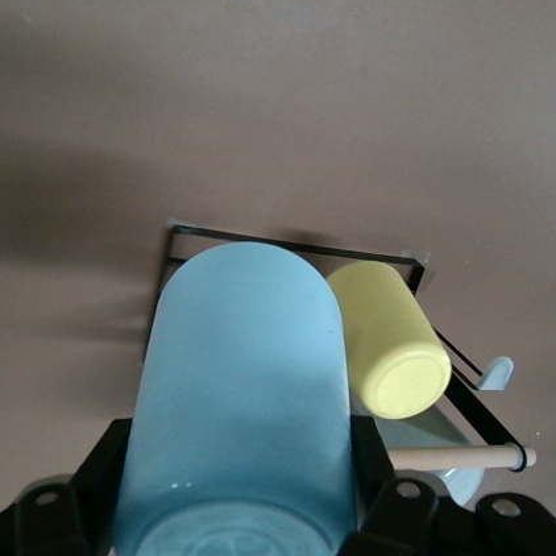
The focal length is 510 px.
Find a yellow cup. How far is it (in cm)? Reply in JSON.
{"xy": [397, 359], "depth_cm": 29.8}
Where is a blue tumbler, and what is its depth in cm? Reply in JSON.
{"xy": [239, 467], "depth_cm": 10.9}
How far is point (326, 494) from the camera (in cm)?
11.2
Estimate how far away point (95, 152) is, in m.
0.35
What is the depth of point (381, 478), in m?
0.12
